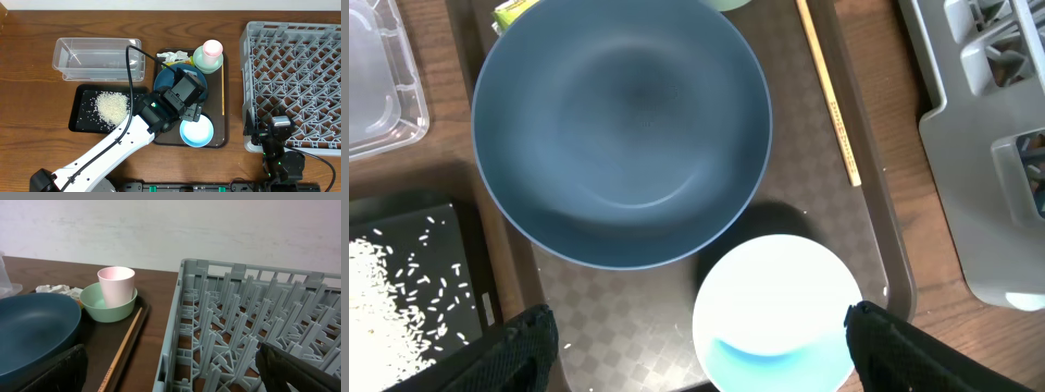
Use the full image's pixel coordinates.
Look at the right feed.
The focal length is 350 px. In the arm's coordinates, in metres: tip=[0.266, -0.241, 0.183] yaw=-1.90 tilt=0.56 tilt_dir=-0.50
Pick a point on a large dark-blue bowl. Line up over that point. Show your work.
Large dark-blue bowl: at (622, 131)
Where the gripper would land: (674, 260)
Offset right in the picture ≈ -0.043 m
Offset up in the picture ≈ 0.103 m
Picture right, in the arm's axes = (cos(yaw), sin(yaw)) = (cos(-1.90), sin(-1.90)) = (-0.323, -0.946)
Picture up, in the arm's axes = (-sin(yaw), cos(yaw)) = (0.946, -0.323)
Move = offset right × picture right + offset up × picture up = -0.043 × (-0.323, -0.946) + 0.103 × (0.946, -0.323) = (0.111, 0.007) m
Target = tip + move = (0.266, -0.241) + (0.111, 0.007) = (0.377, -0.234) m
Distance to move = √(0.111² + 0.007²) = 0.111 m
Lined up before moving (within 0.02 m)? 0.111 ≥ 0.02, so no
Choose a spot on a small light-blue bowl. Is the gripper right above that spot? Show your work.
Small light-blue bowl: at (778, 311)
Where the gripper would land: (674, 260)
Offset right in the picture ≈ 0.084 m
Offset up in the picture ≈ -0.039 m
Picture right, in the arm's axes = (cos(yaw), sin(yaw)) = (cos(-1.90), sin(-1.90)) = (-0.323, -0.946)
Picture up, in the arm's axes = (-sin(yaw), cos(yaw)) = (0.946, -0.323)
Move = offset right × picture right + offset up × picture up = 0.084 × (-0.323, -0.946) + (-0.039) × (0.946, -0.323) = (-0.064, -0.067) m
Target = tip + move = (0.266, -0.241) + (-0.064, -0.067) = (0.202, -0.308) m
Distance to move = √((-0.064)² + (-0.067)²) = 0.093 m
Lined up (within 0.02 m)? 0.093 ≥ 0.02, so no
